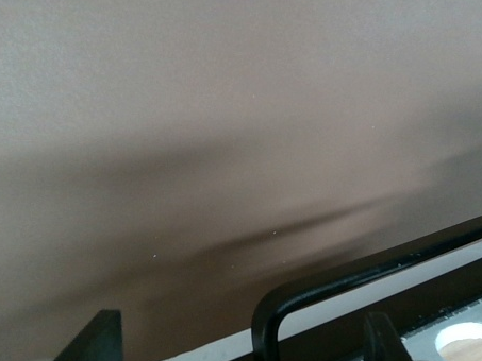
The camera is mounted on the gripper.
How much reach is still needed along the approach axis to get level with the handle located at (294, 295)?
Approximately 1.1 in.
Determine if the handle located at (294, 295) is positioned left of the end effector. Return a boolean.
False
